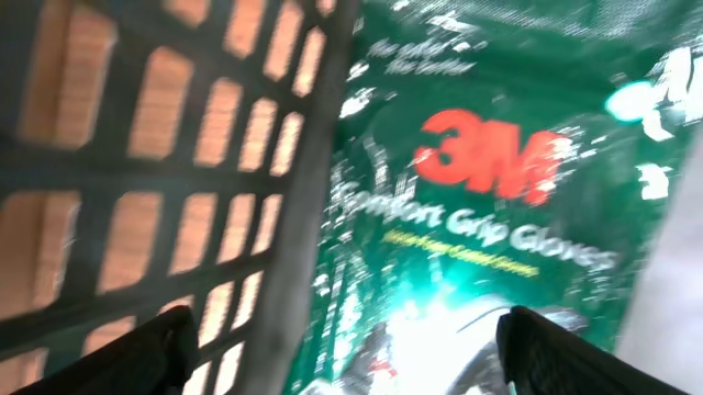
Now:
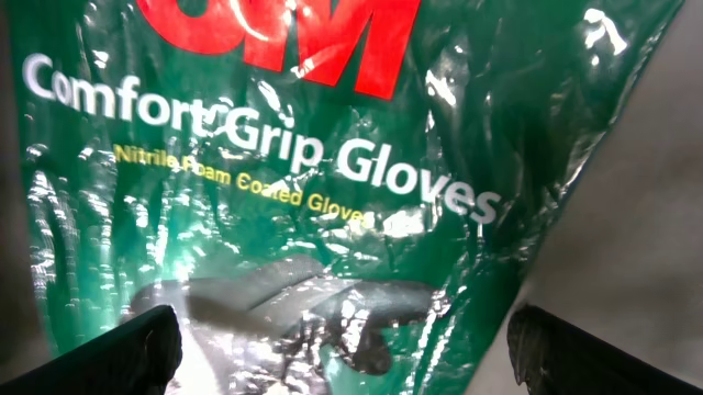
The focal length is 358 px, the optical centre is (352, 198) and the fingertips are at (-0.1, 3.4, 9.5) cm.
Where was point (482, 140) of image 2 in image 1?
[594, 224]
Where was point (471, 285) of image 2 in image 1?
[602, 306]
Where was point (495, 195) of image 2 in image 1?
[613, 252]
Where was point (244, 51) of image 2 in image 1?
[468, 181]
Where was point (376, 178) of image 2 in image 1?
[539, 246]
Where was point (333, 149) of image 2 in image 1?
[513, 230]
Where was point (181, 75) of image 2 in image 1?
[431, 198]
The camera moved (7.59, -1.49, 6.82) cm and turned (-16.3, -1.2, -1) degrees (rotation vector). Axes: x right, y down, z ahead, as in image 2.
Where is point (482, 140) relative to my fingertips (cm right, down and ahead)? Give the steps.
Same point in image 1: (594, 224)
Lens distortion: small
Without the rotation = (594, 224) rotated by (16.3, 1.2, 1) degrees = (610, 125)
Disparity in x = 610 − 482 = 128 px
Pixels from centre = 610 − 352 = 258 px
Depth = (focal length × move right − pixels from centre × move ahead) ÷ disparity = (358 × 7.59 − 258 × 6.82) ÷ 128 = (2717.22 − 1759.56) ÷ 128 = 957.66 ÷ 128 = 7.5 cm
Right of the camera = (x − centre x) × depth ÷ focal length = (482 − 352) × 7.5 ÷ 358 = 2.7 cm
Down from the camera = (y − centre y) × depth ÷ focal length = (140 − 198) × 7.5 ÷ 358 = -1.2 cm
From the fingertips = (right, down, depth) − fingertips = (2.7, -1.2, 7.5) − (-0.1, 3.4, 9.5) = (2.8, -4.6, -2.0) cm
Between the fingers? no
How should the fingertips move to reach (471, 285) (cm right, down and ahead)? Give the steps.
Same point in image 1: (602, 306)
Lens distortion: small
Without the rotation = (602, 306) rotated by (16.3, 1.2, 1) degrees = (601, 206)
Disparity in x = 601 − 471 = 130 px
Pixels from centre = 601 − 352 = 249 px
Depth = (focal length × move right − pixels from centre × move ahead) ÷ disparity = (358 × 7.59 − 249 × 6.82) ÷ 130 = (2717.22 − 1698.18) ÷ 130 = 1019.04 ÷ 130 = 7.8 cm
Right of the camera = (x − centre x) × depth ÷ focal length = (471 − 352) × 7.8 ÷ 358 = 2.6 cm
Down from the camera = (y − centre y) × depth ÷ focal length = (285 − 198) × 7.8 ÷ 358 = 1.9 cm
From the fingertips = (right, down, depth) − fingertips = (2.6, 1.9, 7.8) − (-0.1, 3.4, 9.5) = (2.7, -1.5, -1.7) cm
Between the fingers? no
